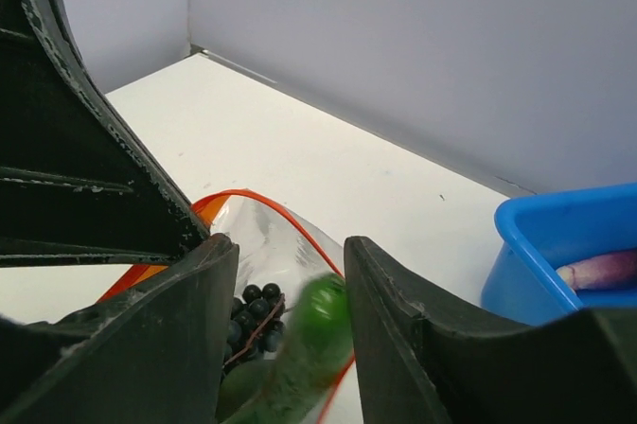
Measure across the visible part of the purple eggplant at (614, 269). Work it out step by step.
Real size ≈ 4.2 cm
Edges: (612, 251), (617, 288)
Size in the image = √((617 - 612)² + (288 - 251)²) = 37 px
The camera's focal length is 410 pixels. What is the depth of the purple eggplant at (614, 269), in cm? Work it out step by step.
Distance = focal length · real size / size in the image = 410 · 4.2 / 37 = 46.5 cm
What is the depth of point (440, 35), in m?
0.572
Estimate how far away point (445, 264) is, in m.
0.489
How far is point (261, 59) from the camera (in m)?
0.751
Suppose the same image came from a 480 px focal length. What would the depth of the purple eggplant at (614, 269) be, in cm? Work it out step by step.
Distance = focal length · real size / size in the image = 480 · 4.2 / 37 = 54.5 cm
